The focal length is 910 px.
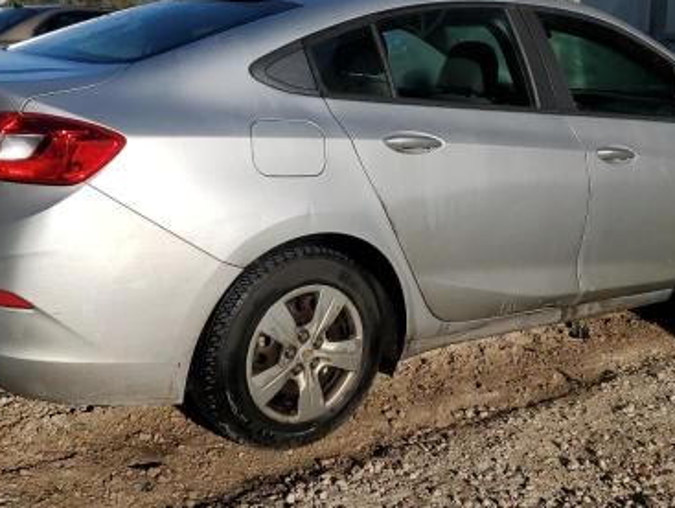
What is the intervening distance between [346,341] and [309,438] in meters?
0.35

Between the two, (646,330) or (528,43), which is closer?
(528,43)

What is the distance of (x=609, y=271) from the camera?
369 cm

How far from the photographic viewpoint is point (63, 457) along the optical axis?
3.01m

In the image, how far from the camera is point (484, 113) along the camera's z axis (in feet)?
10.7

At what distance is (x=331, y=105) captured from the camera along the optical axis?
289cm

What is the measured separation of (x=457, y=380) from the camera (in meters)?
3.69

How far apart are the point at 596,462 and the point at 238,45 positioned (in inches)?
70.1

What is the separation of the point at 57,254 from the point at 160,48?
0.82m

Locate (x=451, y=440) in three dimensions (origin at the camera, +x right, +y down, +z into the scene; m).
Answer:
(0.39, 0.64, 3.14)

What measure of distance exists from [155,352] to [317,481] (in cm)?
66

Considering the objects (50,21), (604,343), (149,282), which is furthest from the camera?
(50,21)

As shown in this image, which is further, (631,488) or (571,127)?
(571,127)

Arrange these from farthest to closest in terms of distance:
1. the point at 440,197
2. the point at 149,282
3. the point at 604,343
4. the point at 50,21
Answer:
the point at 50,21, the point at 604,343, the point at 440,197, the point at 149,282

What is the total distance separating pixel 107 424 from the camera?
10.6 ft

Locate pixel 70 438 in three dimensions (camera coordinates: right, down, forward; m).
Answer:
(-0.91, 0.63, 3.14)

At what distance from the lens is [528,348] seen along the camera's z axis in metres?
4.01

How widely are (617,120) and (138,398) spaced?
7.15 ft

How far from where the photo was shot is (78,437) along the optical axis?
3151mm

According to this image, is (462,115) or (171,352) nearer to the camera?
(171,352)

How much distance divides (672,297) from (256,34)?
2348 mm

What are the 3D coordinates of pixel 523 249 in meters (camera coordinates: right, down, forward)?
(0.69, -0.02, 3.35)

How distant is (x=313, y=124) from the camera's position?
282 cm
